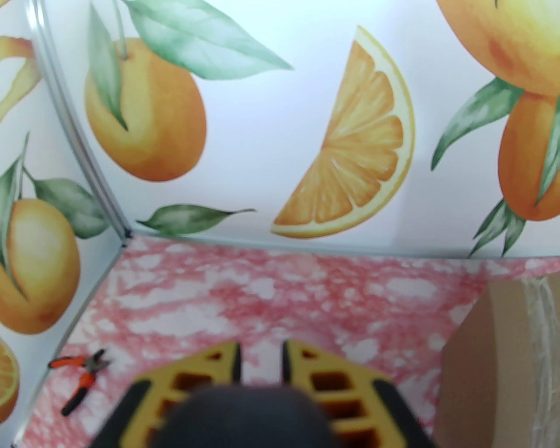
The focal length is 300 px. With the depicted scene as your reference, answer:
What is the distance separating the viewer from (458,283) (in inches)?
14.88

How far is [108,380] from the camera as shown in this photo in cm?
35.0

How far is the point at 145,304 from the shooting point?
0.47 m

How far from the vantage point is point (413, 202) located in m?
0.40

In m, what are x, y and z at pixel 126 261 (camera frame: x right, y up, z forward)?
(-0.289, -0.108, 0.562)

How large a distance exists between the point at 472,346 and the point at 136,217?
679mm

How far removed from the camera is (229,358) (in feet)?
0.26

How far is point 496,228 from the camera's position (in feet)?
1.21

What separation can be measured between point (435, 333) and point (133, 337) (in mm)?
471

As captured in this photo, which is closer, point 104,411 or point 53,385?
point 104,411

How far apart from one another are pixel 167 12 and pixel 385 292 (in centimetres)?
52.1

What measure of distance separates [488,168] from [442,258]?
0.589 feet

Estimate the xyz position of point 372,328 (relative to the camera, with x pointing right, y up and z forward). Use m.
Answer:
(0.155, -0.167, 0.366)

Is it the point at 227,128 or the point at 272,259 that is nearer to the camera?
the point at 227,128

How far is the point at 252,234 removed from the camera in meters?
0.55

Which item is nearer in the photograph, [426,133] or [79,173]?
[426,133]

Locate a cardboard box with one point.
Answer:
[503,350]

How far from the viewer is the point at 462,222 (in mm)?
389
